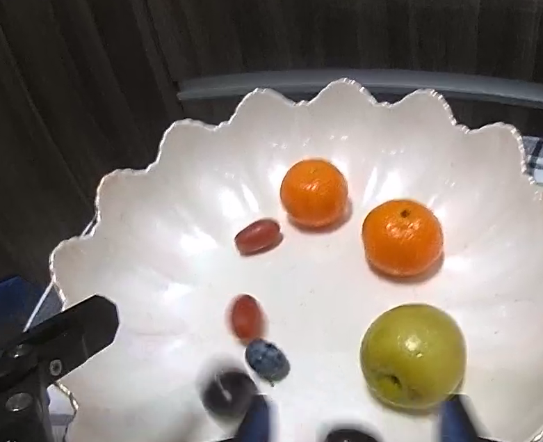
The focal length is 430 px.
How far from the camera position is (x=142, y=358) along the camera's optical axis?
9.00 inches

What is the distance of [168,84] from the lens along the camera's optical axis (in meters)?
0.699

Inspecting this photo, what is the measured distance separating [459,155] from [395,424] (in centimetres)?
16.8

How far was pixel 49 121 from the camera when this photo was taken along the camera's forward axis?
0.853m

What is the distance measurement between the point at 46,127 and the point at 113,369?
84.3cm

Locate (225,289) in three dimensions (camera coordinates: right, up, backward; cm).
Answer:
(-2.9, -4.2, -26.5)

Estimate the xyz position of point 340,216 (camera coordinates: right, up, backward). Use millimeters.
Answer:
(46, 3, -284)

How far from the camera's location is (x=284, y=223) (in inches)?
11.49

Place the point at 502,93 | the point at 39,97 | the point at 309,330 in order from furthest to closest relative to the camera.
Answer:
1. the point at 39,97
2. the point at 502,93
3. the point at 309,330

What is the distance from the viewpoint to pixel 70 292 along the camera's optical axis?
22.3cm

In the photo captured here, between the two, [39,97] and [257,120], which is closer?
[257,120]

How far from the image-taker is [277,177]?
1.013 feet

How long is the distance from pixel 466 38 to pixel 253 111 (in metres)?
0.348

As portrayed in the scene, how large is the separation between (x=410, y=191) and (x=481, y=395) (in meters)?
0.147

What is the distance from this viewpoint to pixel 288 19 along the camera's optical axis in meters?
0.555

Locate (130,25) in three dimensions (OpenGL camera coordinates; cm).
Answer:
(-24.2, 32.4, -63.1)

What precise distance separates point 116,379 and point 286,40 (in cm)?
51.4

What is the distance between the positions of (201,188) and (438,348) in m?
0.200

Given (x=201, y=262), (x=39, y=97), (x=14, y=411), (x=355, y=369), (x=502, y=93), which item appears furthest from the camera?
(x=39, y=97)

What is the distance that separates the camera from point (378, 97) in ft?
1.904

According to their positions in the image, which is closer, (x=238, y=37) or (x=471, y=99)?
(x=471, y=99)

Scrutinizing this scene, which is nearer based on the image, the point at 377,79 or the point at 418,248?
the point at 418,248

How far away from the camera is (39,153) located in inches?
34.02
